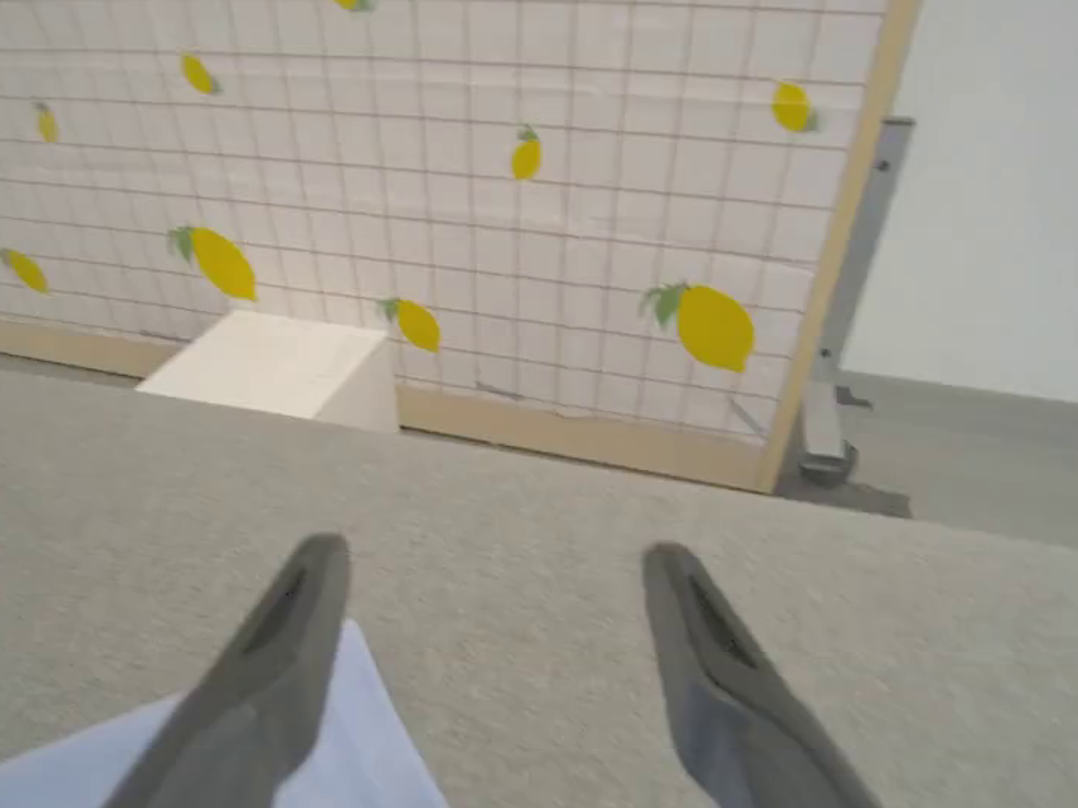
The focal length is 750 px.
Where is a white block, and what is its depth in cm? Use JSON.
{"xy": [275, 363], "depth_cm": 86.7}
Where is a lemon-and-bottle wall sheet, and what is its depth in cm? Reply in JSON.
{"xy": [484, 150], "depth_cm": 73.8}
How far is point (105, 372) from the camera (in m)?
1.12
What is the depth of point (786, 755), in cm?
7.5
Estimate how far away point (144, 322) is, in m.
1.04
